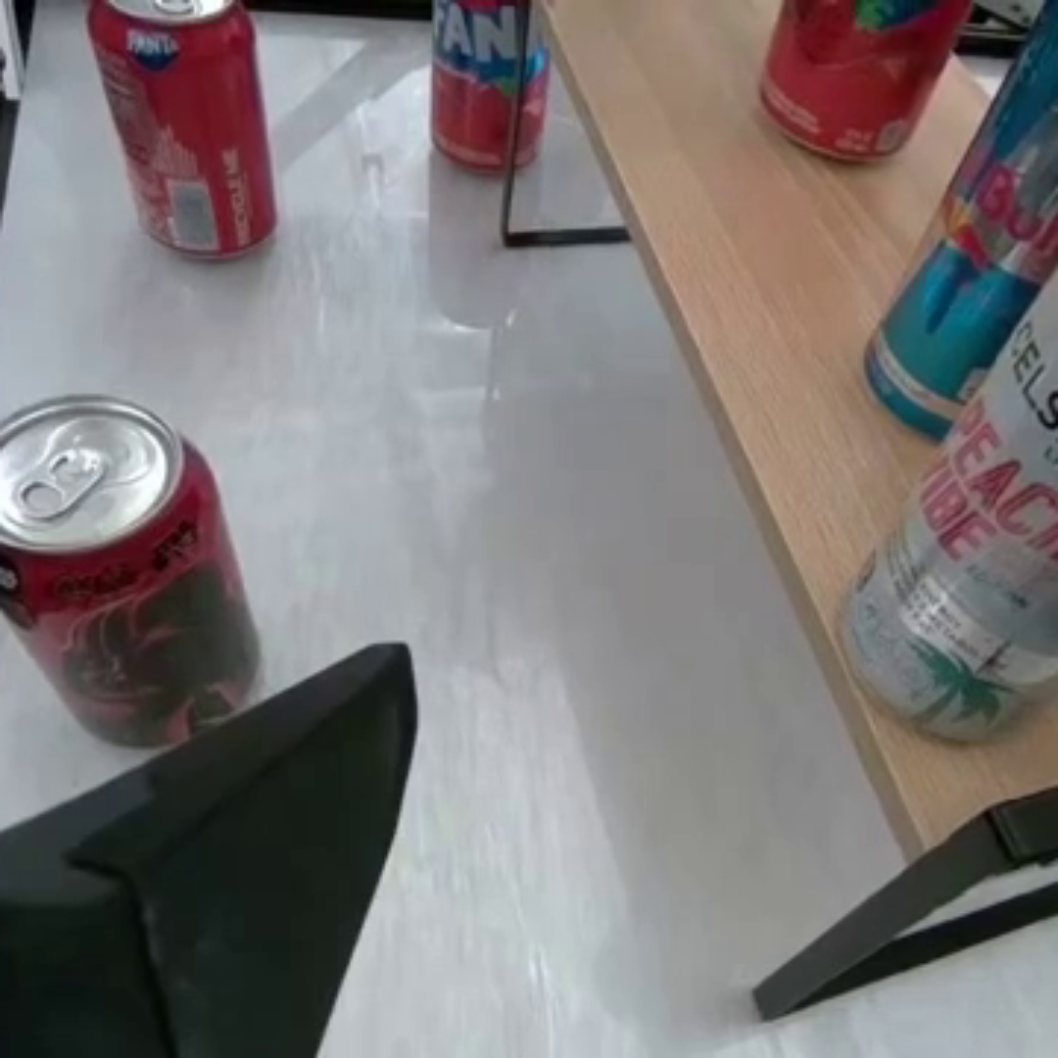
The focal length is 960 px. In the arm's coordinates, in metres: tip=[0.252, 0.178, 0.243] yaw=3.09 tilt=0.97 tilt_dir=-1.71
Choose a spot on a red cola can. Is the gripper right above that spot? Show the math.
Red cola can: pixel (89, 527)
Spot straight below the gripper: (592, 1012)
Gap right in the image ≈ -0.146 m
Gap up in the image ≈ 0.093 m
Image right, in the arm's axes = (cos(yaw), sin(yaw)) = (cos(3.09), sin(3.09)) = (-0.999, 0.052)
Image up, in the arm's axes = (-sin(yaw), cos(yaw)) = (-0.052, -0.999)
Move = gap right × image right + gap up × image up = -0.146 × (-0.999, 0.052) + 0.093 × (-0.052, -0.999) = (0.141, -0.100) m
New position = tip + move = (0.252, 0.178) + (0.141, -0.100) = (0.393, 0.078) m
Length of the move = √(0.141² + (-0.100)²) = 0.173 m
Lined up (within 0.02 m)? 0.173 ≥ 0.02, so no
